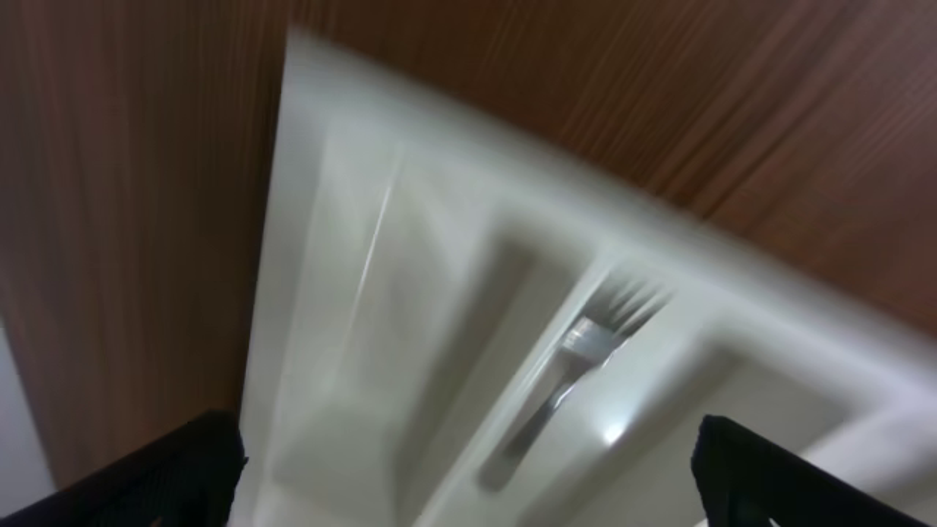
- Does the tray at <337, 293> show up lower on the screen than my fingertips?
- Nope.
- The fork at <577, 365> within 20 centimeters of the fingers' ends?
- yep
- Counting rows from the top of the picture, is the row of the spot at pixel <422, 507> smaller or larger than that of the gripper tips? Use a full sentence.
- The row number is larger for the spot at pixel <422, 507>.
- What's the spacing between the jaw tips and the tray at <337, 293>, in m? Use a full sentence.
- The separation between the fingertips and the tray at <337, 293> measures 0.172 meters.
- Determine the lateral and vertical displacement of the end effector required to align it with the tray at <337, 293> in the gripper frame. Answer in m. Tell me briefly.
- Shift 0.068 meters left and 0.049 meters down.
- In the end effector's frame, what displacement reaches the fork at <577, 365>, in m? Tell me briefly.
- Shift 0.056 meters right, 0.074 meters down and 0.122 meters forward.
